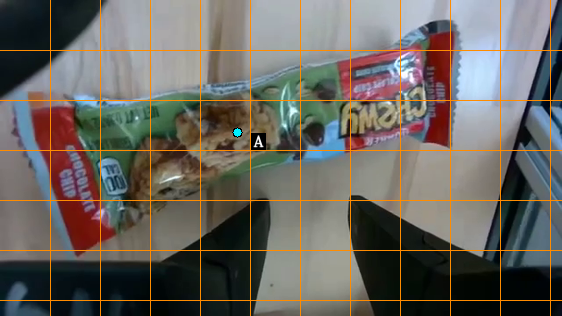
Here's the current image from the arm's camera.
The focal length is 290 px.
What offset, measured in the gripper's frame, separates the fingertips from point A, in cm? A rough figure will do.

Left by 2 cm, up by 3 cm and back by 2 cm.

